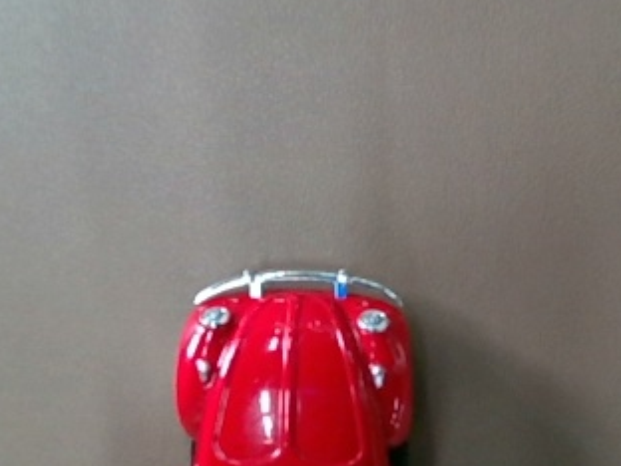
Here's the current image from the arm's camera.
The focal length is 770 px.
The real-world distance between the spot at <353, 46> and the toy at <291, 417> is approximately 7 cm.
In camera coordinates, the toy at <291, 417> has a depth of 13 cm.
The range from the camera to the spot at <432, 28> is 15 cm.
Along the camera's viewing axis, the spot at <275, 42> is 16 cm out.
